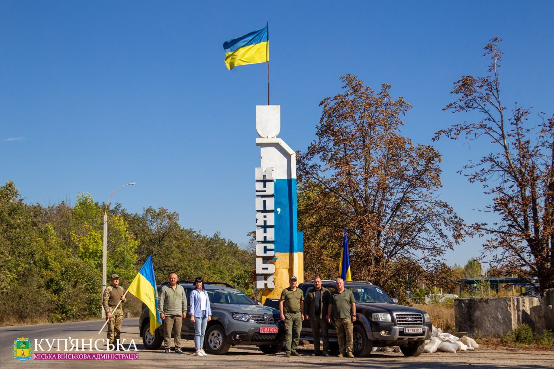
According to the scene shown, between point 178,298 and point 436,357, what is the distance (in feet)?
19.6

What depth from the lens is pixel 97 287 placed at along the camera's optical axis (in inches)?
1720

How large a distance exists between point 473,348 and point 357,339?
312cm

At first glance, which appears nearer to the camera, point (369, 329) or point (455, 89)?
point (369, 329)

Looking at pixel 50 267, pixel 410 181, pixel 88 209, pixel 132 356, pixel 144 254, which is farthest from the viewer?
pixel 144 254

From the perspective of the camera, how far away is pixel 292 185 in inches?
835

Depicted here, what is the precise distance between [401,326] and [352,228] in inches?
387

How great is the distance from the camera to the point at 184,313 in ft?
45.5

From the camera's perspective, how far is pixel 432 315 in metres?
19.7

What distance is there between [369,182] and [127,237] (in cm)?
4306

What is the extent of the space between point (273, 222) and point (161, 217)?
52.0m

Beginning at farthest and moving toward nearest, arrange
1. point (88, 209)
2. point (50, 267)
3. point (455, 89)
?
point (88, 209) → point (50, 267) → point (455, 89)

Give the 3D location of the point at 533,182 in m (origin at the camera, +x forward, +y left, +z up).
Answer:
(17.50, -7.40, 0.05)

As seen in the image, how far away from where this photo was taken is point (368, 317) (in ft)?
45.5

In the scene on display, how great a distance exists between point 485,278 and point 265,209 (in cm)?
767

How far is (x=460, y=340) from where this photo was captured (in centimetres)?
1509

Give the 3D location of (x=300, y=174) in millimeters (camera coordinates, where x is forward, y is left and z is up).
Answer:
(25750, -1002, 441)

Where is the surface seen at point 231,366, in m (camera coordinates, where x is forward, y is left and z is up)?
(11.18, 0.83, -3.36)

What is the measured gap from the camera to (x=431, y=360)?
505 inches

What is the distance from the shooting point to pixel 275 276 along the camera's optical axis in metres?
20.8

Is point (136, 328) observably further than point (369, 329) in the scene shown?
Yes

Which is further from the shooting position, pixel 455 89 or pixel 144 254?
pixel 144 254

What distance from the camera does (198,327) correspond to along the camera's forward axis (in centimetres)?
1357
